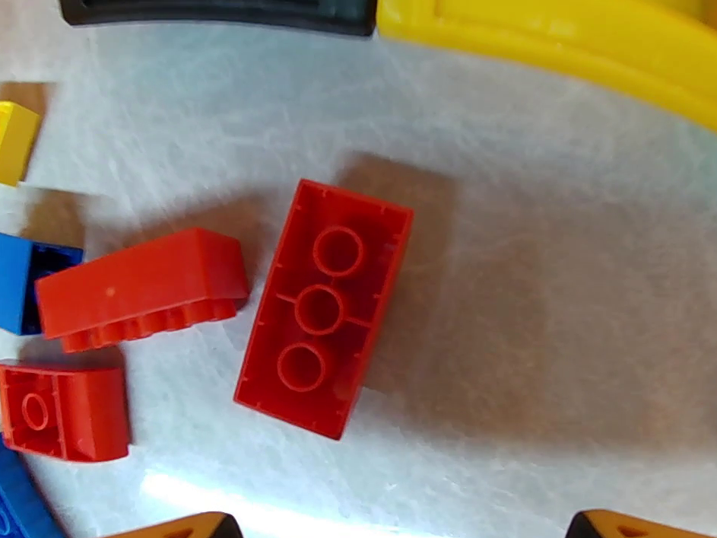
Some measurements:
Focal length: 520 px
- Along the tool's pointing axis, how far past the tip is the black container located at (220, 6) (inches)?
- 3.7 in
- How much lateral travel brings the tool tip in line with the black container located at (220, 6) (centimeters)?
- 5.3 cm to the left
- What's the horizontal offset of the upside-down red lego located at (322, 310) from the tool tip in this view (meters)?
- 0.021 m to the left
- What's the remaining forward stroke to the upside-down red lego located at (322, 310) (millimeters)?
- 62 mm
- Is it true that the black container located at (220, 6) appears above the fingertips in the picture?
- yes
